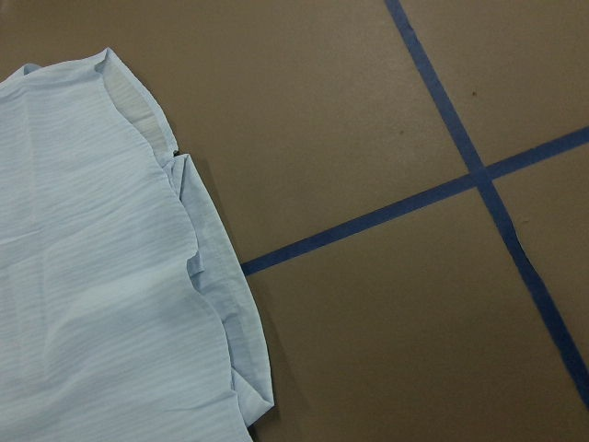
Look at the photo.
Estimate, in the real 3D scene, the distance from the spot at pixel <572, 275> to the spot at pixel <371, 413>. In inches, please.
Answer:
5.7 in
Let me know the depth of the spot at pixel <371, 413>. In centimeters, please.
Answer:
About 26.2 cm from the camera.
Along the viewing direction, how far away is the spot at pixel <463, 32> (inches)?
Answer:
That's 12.2 in.
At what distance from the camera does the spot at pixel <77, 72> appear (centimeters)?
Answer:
It's roughly 41.3 cm from the lens.
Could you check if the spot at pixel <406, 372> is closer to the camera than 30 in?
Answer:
Yep.
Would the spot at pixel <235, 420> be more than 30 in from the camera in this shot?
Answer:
Nope.
